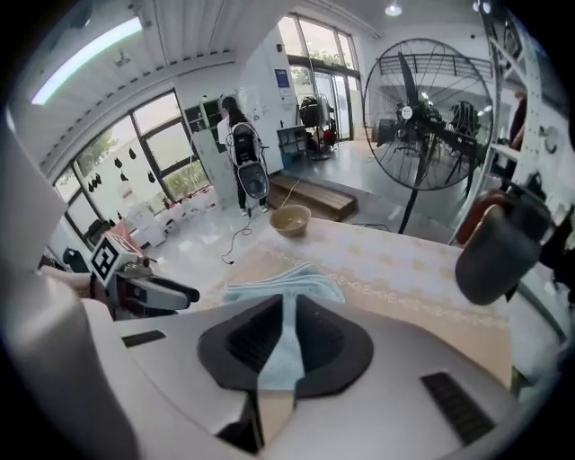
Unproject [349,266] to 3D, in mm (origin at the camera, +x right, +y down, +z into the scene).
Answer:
(127, 82, 273)

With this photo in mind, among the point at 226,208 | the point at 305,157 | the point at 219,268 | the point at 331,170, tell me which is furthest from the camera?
the point at 305,157

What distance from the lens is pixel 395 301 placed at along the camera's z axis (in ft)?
0.63

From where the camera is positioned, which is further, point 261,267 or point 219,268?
point 219,268

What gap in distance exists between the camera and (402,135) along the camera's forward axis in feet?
7.64

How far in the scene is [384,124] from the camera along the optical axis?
3.52 m

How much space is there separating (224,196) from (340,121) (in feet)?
14.44

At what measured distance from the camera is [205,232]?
2008 mm

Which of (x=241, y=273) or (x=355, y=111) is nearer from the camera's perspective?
(x=241, y=273)

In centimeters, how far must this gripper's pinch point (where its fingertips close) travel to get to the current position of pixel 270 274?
19.9

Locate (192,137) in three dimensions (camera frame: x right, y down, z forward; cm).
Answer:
(-156.4, -146.8, 165.0)

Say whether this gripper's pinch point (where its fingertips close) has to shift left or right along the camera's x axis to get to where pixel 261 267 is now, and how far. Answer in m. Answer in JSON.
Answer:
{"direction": "left", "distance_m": 0.061}

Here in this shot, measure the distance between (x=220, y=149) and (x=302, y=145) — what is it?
1968 mm

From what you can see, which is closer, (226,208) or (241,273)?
(241,273)

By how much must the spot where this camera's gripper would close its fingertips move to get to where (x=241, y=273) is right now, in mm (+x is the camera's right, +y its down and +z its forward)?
(-112, 57, 204)

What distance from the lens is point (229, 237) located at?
1780 mm

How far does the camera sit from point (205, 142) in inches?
70.56

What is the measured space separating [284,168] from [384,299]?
9.462ft

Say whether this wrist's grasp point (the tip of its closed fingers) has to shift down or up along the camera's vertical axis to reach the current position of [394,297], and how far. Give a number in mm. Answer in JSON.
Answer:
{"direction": "down", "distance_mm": 75}

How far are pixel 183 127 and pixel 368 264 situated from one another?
348.4 cm

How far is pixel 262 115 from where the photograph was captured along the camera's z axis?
2.10 meters

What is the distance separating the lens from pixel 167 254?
1.77m

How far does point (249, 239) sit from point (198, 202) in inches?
54.45

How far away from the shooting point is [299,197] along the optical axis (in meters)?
1.88

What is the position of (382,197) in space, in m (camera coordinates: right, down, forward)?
(0.997, -0.337, 1.284)

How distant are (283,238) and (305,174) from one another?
6.684 ft

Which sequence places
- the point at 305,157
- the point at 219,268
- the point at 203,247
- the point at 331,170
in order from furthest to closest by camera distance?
1. the point at 305,157
2. the point at 331,170
3. the point at 203,247
4. the point at 219,268
